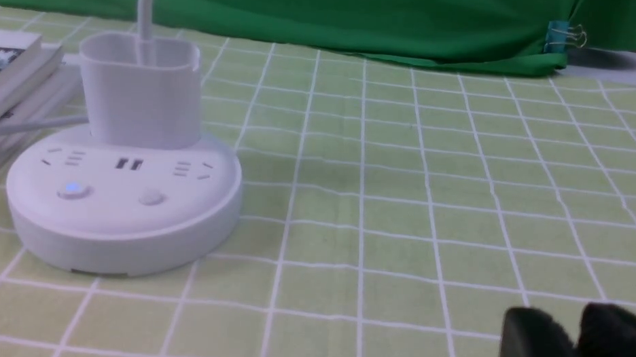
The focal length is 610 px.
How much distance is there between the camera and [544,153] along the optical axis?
51.4 cm

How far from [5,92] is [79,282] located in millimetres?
191

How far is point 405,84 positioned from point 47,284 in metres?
0.388

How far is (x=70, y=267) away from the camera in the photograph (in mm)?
339

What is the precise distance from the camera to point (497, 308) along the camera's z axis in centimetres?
35.1

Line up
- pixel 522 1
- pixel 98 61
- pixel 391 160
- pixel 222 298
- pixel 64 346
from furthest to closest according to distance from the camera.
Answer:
1. pixel 522 1
2. pixel 391 160
3. pixel 98 61
4. pixel 222 298
5. pixel 64 346

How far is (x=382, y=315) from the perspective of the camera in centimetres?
33.7

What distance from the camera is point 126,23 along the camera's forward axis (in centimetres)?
66.9

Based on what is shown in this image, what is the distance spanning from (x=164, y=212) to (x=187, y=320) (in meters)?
0.062

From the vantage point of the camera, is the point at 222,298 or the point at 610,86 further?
the point at 610,86

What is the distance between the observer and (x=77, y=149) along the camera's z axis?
0.385m

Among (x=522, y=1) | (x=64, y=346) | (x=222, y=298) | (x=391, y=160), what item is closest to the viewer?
(x=64, y=346)

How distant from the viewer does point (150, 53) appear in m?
0.384

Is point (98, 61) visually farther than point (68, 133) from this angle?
No

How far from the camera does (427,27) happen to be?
653 mm

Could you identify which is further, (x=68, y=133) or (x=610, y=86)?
(x=610, y=86)

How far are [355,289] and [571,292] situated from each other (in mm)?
132

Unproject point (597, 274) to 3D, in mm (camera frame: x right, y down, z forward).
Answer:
(176, 61, 384)

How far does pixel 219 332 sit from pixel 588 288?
0.224 metres

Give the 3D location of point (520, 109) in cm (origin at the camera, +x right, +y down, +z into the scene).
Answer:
(19.4, -6.6, 58.6)

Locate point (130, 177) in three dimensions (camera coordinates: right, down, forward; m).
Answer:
(-0.110, -0.001, 0.367)

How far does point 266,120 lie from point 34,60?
185 mm

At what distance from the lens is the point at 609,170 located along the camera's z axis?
50.1cm
